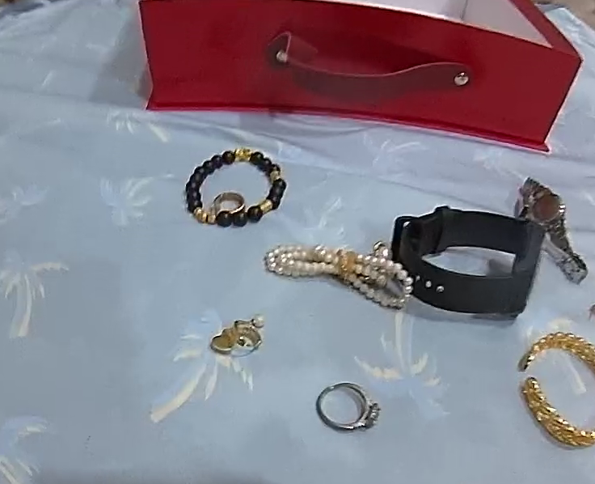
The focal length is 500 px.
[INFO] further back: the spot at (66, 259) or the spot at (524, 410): The spot at (66, 259).
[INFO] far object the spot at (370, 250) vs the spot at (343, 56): The spot at (343, 56).
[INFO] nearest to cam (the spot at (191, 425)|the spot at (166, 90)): The spot at (191, 425).
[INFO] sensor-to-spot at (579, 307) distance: 24.9 centimetres.
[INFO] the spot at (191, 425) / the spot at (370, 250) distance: 13.0 centimetres.
